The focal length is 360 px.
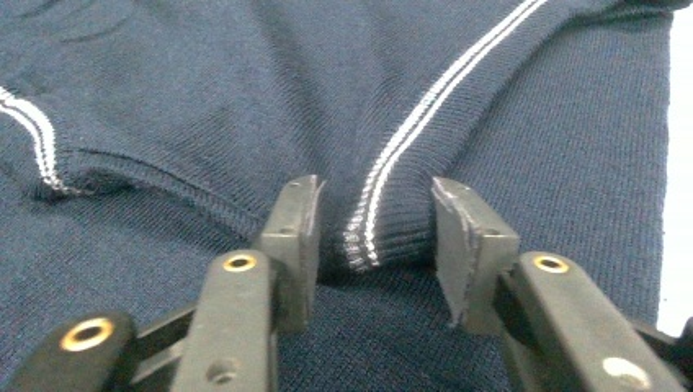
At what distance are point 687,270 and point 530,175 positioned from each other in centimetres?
6.5

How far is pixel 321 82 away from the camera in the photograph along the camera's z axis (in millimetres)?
169

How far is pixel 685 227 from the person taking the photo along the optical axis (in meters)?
0.13

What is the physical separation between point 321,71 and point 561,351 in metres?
0.15

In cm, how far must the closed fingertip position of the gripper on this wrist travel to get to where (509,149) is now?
5.5

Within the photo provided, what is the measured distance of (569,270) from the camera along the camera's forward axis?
2.64 inches

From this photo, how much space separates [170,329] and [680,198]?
0.17m

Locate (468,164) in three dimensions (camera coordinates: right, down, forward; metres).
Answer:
(0.041, -0.011, 0.120)

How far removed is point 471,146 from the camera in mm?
127

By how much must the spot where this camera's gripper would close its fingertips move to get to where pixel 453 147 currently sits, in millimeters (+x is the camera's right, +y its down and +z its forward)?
(26, -22, 3)

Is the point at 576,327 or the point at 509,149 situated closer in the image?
the point at 576,327

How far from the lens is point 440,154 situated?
112 mm

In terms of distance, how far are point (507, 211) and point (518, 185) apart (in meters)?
0.01

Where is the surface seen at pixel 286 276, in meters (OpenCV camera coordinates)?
(-0.013, 0.017, 0.075)

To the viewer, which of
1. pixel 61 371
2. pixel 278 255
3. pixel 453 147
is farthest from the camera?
pixel 453 147

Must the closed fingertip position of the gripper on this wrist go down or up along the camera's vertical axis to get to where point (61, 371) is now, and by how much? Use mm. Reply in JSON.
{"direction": "down", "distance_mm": 18}

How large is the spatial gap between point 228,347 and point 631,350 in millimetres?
58

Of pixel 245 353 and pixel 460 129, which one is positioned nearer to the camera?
pixel 245 353

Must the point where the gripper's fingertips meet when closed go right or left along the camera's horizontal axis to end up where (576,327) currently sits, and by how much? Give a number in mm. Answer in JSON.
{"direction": "right", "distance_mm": 27}

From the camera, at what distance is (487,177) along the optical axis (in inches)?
4.51

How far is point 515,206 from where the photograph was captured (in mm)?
105

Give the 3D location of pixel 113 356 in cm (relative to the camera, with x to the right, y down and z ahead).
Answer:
(-3.5, 2.4, 5.3)

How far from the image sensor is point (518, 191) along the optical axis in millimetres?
109

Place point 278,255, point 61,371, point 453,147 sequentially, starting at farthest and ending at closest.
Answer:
point 453,147
point 278,255
point 61,371

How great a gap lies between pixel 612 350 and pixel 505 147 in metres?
0.09

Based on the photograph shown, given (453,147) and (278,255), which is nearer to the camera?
(278,255)

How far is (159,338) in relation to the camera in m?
0.06
